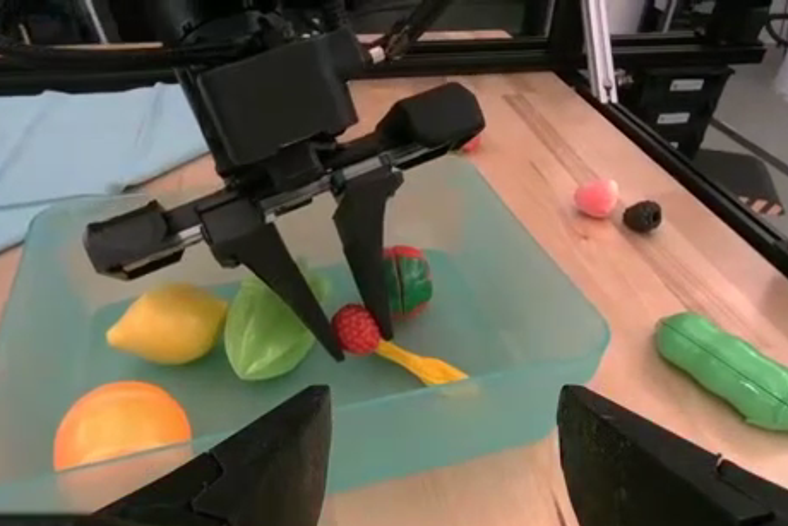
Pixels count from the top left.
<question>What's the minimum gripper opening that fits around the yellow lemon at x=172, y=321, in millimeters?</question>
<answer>47 mm</answer>
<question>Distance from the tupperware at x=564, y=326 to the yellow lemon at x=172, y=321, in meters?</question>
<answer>0.199 m</answer>
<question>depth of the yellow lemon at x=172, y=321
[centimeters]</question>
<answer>28.3 cm</answer>
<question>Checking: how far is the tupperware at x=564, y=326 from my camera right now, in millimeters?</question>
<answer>278 mm</answer>
